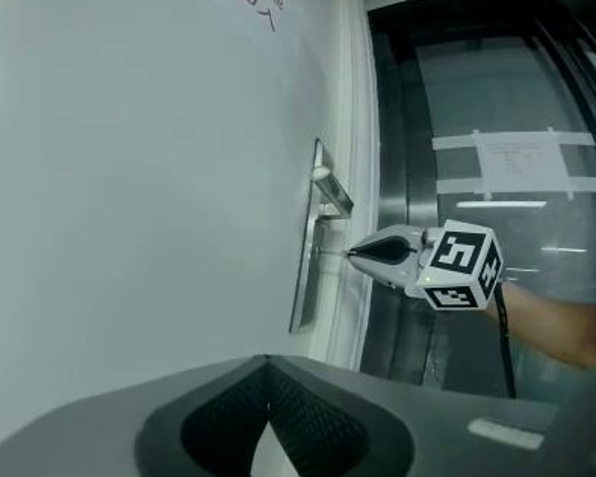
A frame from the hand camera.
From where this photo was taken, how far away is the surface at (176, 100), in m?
0.166 m.
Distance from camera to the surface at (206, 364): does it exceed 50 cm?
No.
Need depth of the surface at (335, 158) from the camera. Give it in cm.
45.8 cm.
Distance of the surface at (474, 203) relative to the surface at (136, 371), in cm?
92.0 cm.
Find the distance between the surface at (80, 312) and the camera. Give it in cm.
10.7 cm.
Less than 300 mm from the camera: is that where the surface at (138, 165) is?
Yes.
